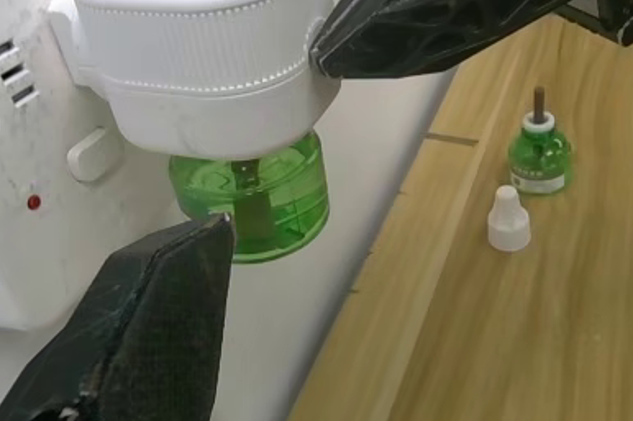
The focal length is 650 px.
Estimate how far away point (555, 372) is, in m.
0.34
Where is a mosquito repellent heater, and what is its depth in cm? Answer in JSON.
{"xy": [205, 9], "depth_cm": 13.1}
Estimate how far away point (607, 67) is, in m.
0.54
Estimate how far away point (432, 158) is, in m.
0.48
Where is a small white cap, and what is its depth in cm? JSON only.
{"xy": [509, 220], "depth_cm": 40.5}
